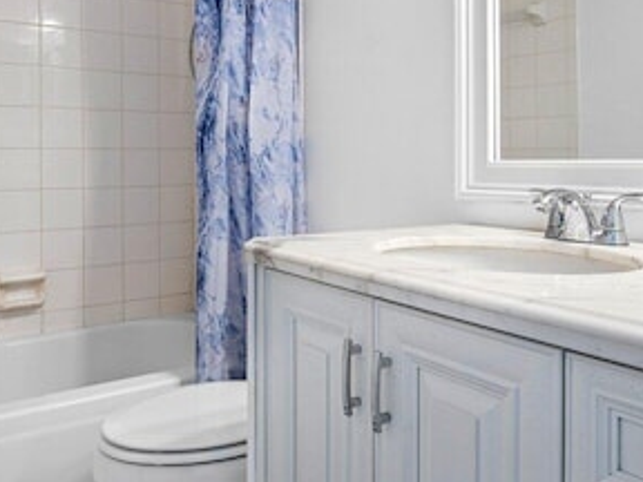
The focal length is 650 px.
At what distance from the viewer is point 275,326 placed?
1149 mm

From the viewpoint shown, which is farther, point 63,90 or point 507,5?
point 63,90

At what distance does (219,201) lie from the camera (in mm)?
1883

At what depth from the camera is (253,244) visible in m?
1.17

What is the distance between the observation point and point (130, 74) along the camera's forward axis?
99.4 inches

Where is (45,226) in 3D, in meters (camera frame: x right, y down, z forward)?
(-1.02, -0.06, 2.39)

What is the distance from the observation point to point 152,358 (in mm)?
2619

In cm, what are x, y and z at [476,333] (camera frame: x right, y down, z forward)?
(19, 11, 81)

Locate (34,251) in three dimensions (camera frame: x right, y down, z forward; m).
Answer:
(-1.05, 0.03, 2.38)

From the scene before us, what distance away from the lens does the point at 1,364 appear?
7.56 feet

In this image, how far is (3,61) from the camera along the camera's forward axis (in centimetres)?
225

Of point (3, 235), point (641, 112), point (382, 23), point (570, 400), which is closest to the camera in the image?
point (570, 400)

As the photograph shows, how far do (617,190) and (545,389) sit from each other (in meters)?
0.66

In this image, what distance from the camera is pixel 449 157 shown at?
1.54m

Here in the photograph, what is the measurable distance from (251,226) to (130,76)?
40.6 inches

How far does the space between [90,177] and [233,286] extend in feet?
3.04

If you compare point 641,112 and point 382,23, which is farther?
point 382,23

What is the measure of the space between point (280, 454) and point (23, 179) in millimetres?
1654

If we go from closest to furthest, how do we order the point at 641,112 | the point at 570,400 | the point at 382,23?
the point at 570,400
the point at 641,112
the point at 382,23

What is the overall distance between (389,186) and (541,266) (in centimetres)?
58

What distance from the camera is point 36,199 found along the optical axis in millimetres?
2365

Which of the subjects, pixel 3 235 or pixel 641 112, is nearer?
pixel 641 112

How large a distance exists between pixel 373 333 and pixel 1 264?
5.99ft
